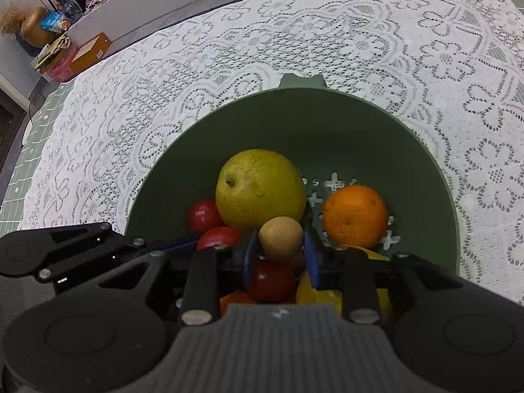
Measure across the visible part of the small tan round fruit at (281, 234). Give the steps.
True size ≈ 2.2 cm
Endpoints: (281, 216), (281, 259)
Size in the image = 259 - 216 = 43 px
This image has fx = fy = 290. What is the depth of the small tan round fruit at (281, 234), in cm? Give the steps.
Depth = focal length * true size / size in the image = 290 * 2.2 / 43 = 14.8 cm
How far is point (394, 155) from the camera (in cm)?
15.9
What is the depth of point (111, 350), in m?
0.038
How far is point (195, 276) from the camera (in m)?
0.076
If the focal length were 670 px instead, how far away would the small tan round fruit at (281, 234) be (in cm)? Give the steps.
Depth = focal length * true size / size in the image = 670 * 2.2 / 43 = 34.3 cm
